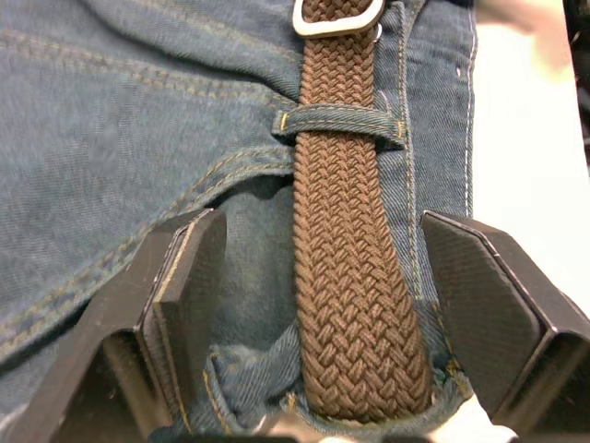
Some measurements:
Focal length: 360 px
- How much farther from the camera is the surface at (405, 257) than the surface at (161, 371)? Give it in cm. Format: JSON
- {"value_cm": 5.8}
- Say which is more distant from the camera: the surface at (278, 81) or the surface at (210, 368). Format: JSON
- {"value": "surface at (278, 81)"}
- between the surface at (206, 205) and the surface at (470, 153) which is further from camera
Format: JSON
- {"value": "surface at (470, 153)"}
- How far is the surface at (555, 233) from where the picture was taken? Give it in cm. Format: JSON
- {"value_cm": 15.2}
